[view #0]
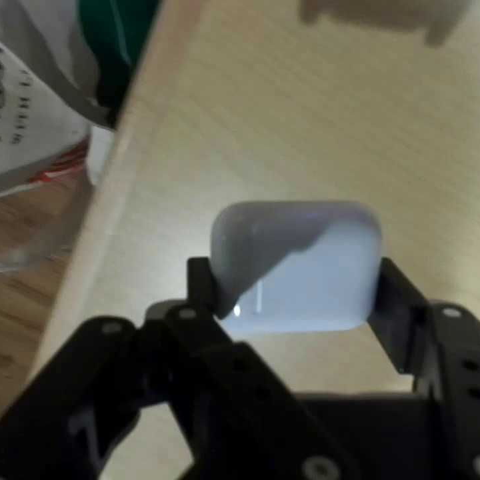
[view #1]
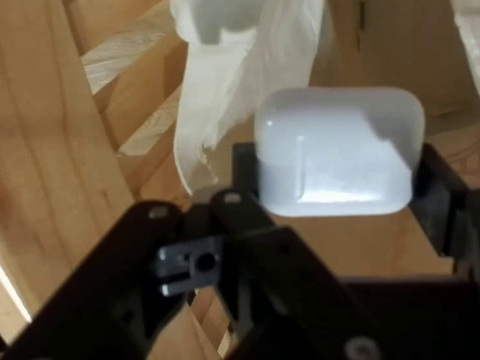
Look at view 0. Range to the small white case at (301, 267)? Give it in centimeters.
15.1 centimetres
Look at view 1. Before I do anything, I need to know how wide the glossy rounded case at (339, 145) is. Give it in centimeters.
5.4 centimetres
